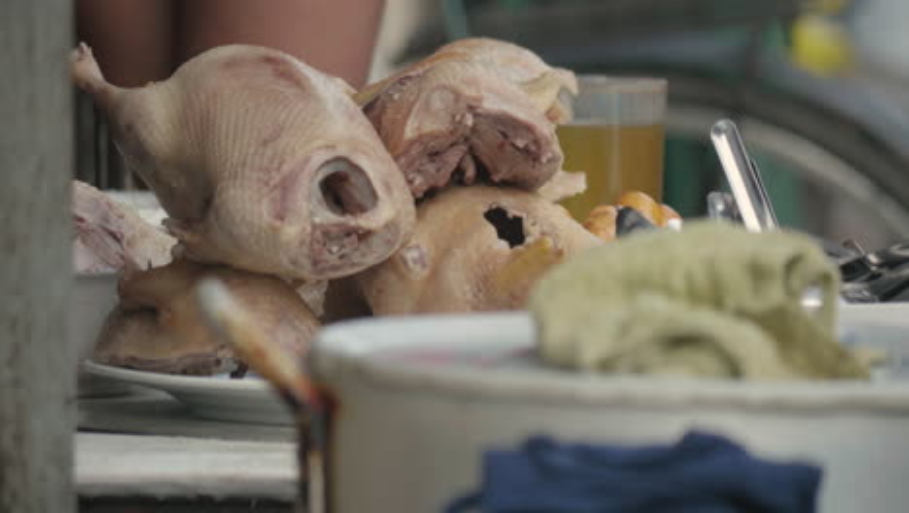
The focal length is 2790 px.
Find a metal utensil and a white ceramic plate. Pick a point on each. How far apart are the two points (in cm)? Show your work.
Metal utensil: pixel (742, 177), depth ~ 207.6 cm
White ceramic plate: pixel (210, 395), depth ~ 186.5 cm
Gap across the image ~ 40.7 cm
Depth gap = 207.6 - 186.5 = 21.1 cm
Total distance = sqrt(gap across the image**2 + depth gap**2) = sqrt(40.7**2 + 21.1**2) = 45.8 cm
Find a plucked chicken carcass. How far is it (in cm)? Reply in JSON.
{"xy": [259, 162], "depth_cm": 186.2}
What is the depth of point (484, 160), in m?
1.99
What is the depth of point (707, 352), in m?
1.25
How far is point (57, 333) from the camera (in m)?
1.31
